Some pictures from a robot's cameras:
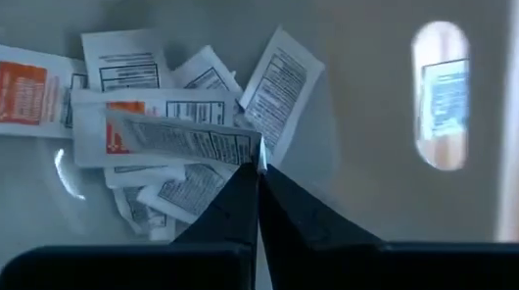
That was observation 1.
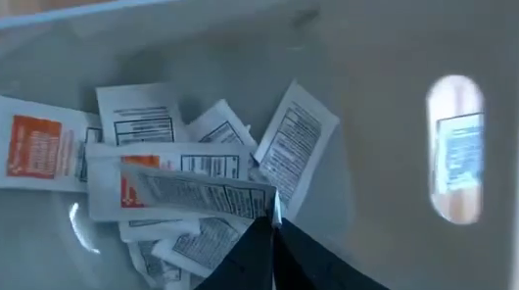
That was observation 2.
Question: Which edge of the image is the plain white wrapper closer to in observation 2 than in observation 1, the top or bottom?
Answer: bottom

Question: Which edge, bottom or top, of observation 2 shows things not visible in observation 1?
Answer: top

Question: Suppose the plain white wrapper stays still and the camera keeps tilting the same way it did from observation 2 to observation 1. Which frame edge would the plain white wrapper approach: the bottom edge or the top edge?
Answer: the top edge

